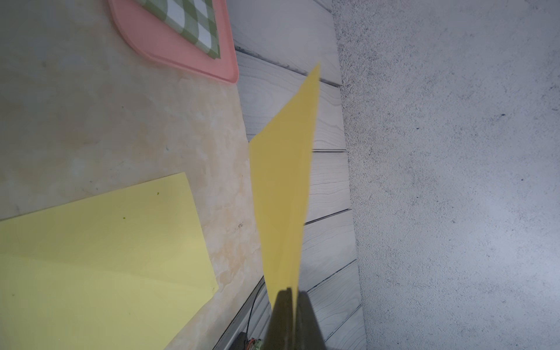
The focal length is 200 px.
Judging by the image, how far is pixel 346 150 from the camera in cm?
44.9

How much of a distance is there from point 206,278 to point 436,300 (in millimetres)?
514

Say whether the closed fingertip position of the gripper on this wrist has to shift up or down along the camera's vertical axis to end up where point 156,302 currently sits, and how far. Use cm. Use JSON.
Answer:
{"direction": "down", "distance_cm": 8.5}

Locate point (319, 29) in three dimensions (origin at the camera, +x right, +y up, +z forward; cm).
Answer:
(6.8, 29.5, 39.9)

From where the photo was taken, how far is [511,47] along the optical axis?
0.316 metres

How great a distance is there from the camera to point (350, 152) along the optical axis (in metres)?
0.448

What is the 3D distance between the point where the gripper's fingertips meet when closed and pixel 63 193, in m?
0.216

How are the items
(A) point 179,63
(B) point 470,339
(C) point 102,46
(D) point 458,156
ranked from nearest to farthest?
(C) point 102,46, (A) point 179,63, (D) point 458,156, (B) point 470,339

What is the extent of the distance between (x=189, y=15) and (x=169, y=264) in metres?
0.333

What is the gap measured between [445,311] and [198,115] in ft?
2.151

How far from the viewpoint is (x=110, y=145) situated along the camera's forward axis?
20.7 centimetres

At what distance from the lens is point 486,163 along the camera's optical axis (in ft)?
1.211

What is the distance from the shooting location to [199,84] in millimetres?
327

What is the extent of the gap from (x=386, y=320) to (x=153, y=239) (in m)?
0.578

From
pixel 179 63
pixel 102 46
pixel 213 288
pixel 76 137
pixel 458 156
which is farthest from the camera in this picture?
pixel 458 156

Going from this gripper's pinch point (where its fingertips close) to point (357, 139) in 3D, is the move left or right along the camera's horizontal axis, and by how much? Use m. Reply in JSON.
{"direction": "right", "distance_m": 0.159}

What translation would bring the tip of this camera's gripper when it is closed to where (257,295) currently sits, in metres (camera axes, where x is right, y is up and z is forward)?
(-0.064, -0.180, 0.338)

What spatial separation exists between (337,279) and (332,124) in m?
0.383

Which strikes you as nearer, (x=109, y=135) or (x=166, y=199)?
(x=109, y=135)

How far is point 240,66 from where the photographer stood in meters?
0.452

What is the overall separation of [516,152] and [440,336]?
16.57 inches

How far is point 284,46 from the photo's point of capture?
42.2cm

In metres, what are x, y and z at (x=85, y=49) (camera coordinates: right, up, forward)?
(-0.197, 0.125, 0.193)

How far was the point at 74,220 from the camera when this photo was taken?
6.99 inches

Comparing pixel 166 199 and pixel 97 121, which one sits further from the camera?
pixel 166 199

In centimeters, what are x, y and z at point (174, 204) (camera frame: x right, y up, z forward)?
(-15.5, -2.7, 27.1)

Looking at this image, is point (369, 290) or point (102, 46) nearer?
point (102, 46)
